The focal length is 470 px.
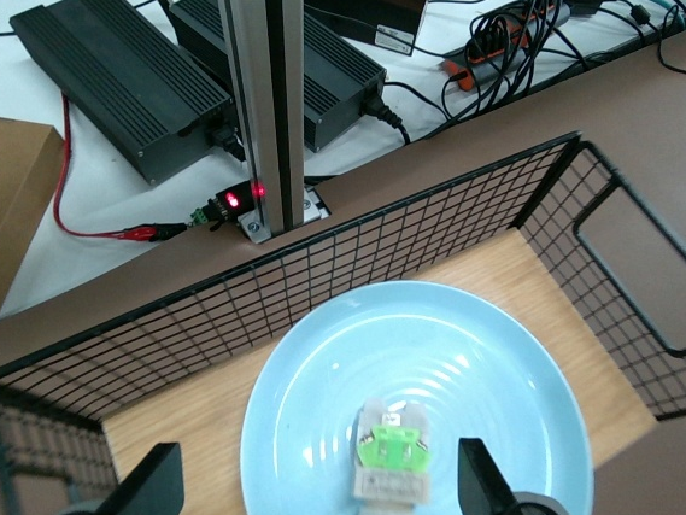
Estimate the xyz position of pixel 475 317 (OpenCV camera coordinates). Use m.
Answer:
(0.081, 0.037, 0.283)

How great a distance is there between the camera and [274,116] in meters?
0.339

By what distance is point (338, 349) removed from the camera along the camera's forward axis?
272 millimetres

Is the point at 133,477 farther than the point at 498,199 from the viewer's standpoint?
No

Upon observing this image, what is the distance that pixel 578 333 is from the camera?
294mm

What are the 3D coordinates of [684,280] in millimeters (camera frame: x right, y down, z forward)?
(380, 25, 507)

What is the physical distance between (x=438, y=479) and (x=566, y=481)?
68 mm

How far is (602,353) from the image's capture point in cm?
28.9

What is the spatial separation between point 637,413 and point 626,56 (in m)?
0.599

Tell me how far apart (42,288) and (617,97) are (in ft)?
2.394

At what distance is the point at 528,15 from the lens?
59.1 cm

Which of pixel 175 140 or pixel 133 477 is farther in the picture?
pixel 175 140

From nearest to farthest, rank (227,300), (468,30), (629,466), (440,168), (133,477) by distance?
(133,477) → (227,300) → (629,466) → (440,168) → (468,30)

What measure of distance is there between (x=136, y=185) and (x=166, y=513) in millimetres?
442

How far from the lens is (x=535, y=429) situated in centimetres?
26.1

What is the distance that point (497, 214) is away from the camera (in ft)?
0.996

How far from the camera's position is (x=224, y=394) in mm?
263

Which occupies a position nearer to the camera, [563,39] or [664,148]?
[664,148]

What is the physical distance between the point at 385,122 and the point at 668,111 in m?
0.393

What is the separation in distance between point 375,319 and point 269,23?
0.603 ft

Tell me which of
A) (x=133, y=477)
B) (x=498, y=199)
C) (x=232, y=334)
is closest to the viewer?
(x=133, y=477)

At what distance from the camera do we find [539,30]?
59.8 cm

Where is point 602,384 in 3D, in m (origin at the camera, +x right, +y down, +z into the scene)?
(0.160, 0.078, 0.280)
